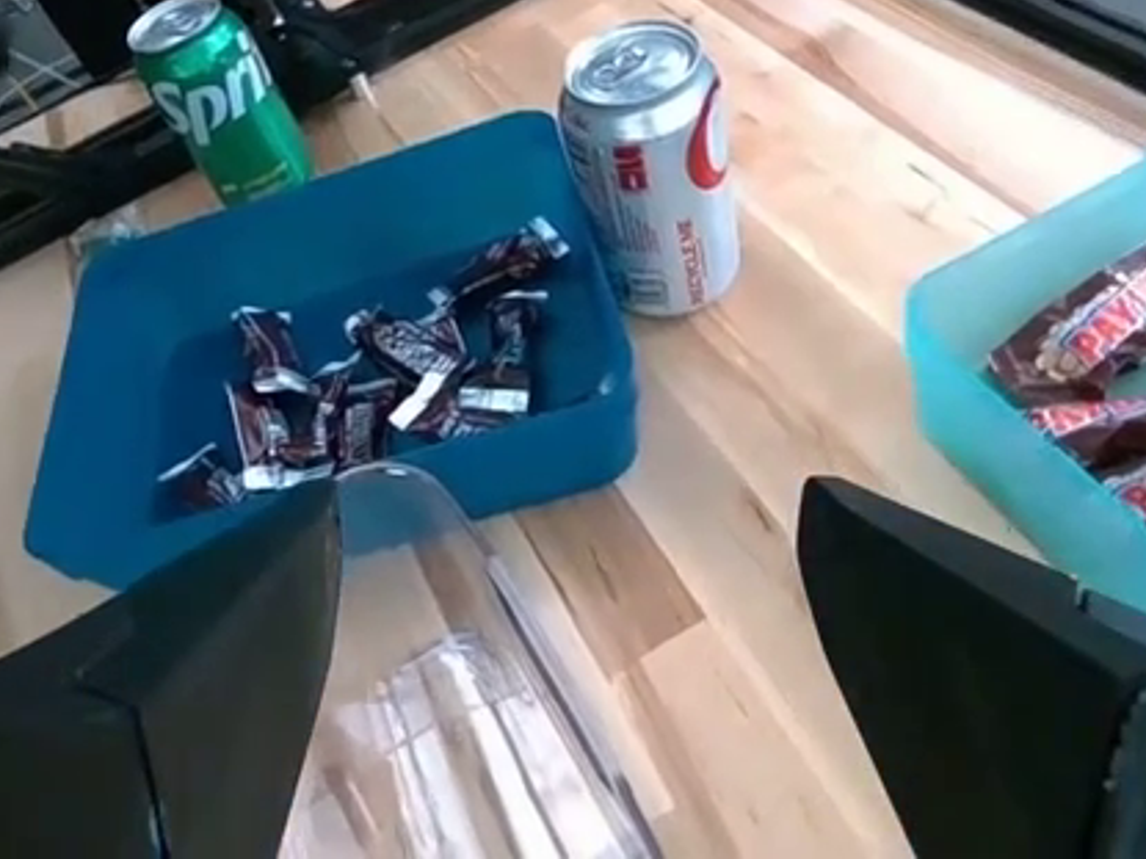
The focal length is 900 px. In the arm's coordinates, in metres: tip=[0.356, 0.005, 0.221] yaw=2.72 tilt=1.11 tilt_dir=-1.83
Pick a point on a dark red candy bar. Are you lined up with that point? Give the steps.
Dark red candy bar: at (1133, 310)
Spot straight below the gripper: below the image
Gap right in the image ≈ 0.172 m
Gap up in the image ≈ 0.172 m
Image right, in the arm's axes = (cos(yaw), sin(yaw)) = (cos(2.72), sin(2.72)) = (-0.912, 0.409)
Image up, in the arm's axes = (-sin(yaw), cos(yaw)) = (-0.409, -0.912)
Move = gap right × image right + gap up × image up = 0.172 × (-0.912, 0.409) + 0.172 × (-0.409, -0.912) = (-0.227, -0.087) m
Target = tip + move = (0.356, 0.005) + (-0.227, -0.087) = (0.129, -0.082) m
Distance to move = √((-0.227)² + (-0.087)²) = 0.243 m
Lined up (within 0.02 m)? 0.243 ≥ 0.02, so no
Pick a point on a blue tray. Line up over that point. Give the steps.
Blue tray: at (343, 247)
Spot straight below the gripper: below the image
Gap right in the image ≈ -0.154 m
Gap up in the image ≈ 0.300 m
Image right, in the arm's axes = (cos(yaw), sin(yaw)) = (cos(2.72), sin(2.72)) = (-0.912, 0.409)
Image up, in the arm's axes = (-sin(yaw), cos(yaw)) = (-0.409, -0.912)
Move = gap right × image right + gap up × image up = -0.154 × (-0.912, 0.409) + 0.300 × (-0.409, -0.912) = (0.018, -0.337) m
Target = tip + move = (0.356, 0.005) + (0.018, -0.337) = (0.374, -0.332) m
Distance to move = √(0.018² + (-0.337)²) = 0.337 m
Lined up before the move (within 0.02 m)? 0.337 ≥ 0.02, so no
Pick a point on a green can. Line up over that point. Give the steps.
Green can: at (200, 67)
Spot straight below the gripper: below the image
Gap right in the image ≈ -0.210 m
Gap up in the image ≈ 0.372 m
Image right, in the arm's axes = (cos(yaw), sin(yaw)) = (cos(2.72), sin(2.72)) = (-0.912, 0.409)
Image up, in the arm's axes = (-sin(yaw), cos(yaw)) = (-0.409, -0.912)
Move = gap right × image right + gap up × image up = -0.210 × (-0.912, 0.409) + 0.372 × (-0.409, -0.912) = (0.039, -0.425) m
Target = tip + move = (0.356, 0.005) + (0.039, -0.425) = (0.395, -0.420) m
Distance to move = √(0.039² + (-0.425)²) = 0.427 m
Lined up before the move (within 0.02 m)? 0.427 ≥ 0.02, so no
